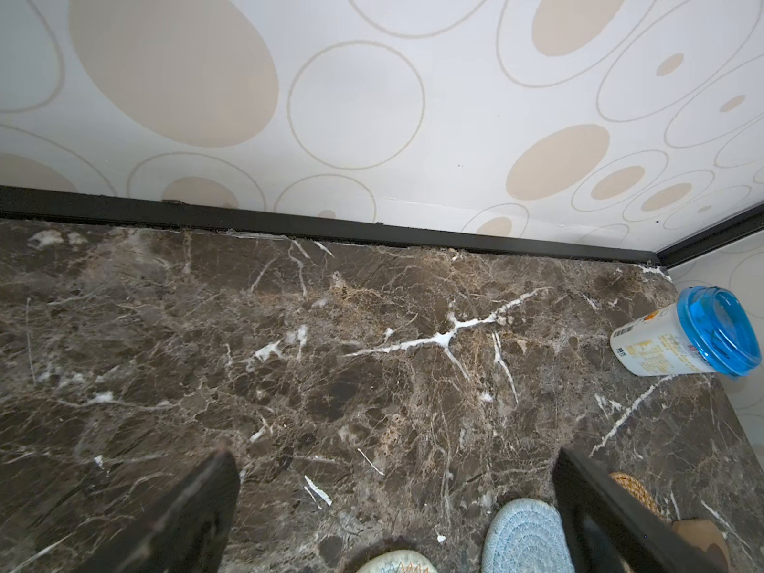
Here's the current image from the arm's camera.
Would it be wrong to say the gripper is to the left of the blue lid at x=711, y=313 in the wrist camera image?
No.
If the blue-grey woven coaster at x=526, y=542 swapped spots with whatever lies at the centre of the frame, would the blue-grey woven coaster at x=526, y=542 head right or left?
Left.
